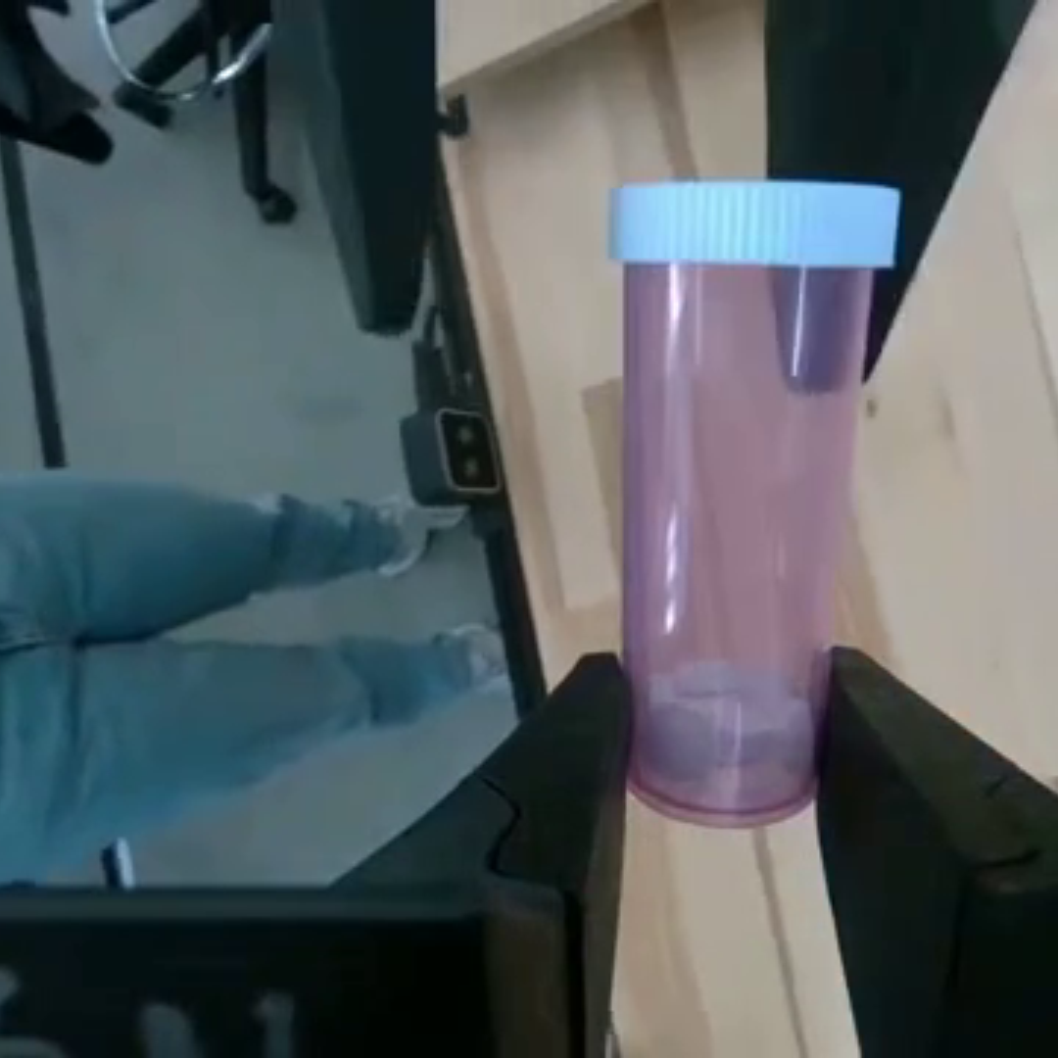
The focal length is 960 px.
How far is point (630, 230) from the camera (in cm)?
8.5
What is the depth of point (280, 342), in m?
1.666
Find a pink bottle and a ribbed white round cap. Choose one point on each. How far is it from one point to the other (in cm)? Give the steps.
Pink bottle: pixel (753, 260), depth ≈ 8.1 cm
Ribbed white round cap: pixel (706, 221), depth ≈ 8.0 cm
Offset across the image ≈ 0.5 cm
Depth offset = 8.1 − 8.0 = 0.1 cm
Total distance = √(offset across the image² + depth offset²) = √(0.5² + 0.1²) = 0.5 cm
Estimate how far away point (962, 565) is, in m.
0.424
